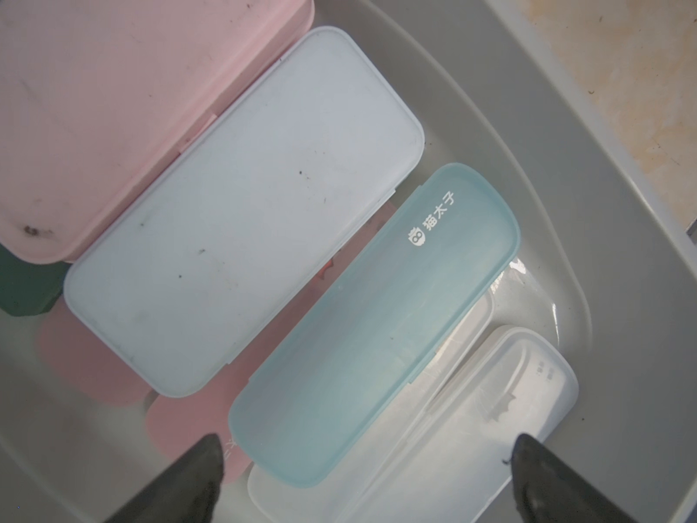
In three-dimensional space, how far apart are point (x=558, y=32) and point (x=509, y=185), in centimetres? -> 13.1 centimetres
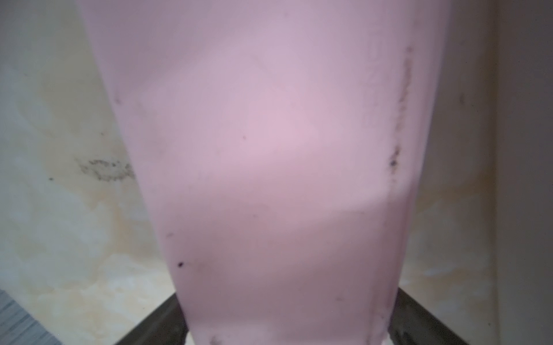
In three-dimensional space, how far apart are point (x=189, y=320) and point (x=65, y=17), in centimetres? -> 11.3 centimetres
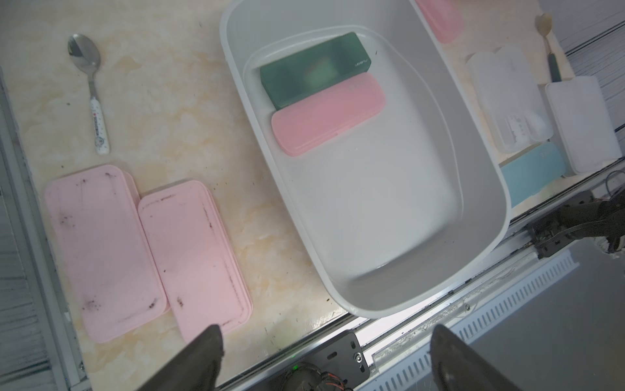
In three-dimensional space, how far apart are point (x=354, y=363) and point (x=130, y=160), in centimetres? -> 43.1 centimetres
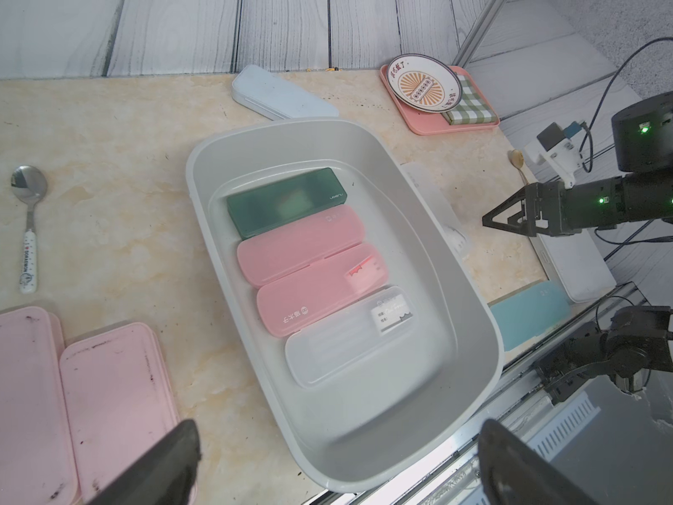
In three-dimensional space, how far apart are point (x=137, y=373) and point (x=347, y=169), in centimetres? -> 42.8 centimetres
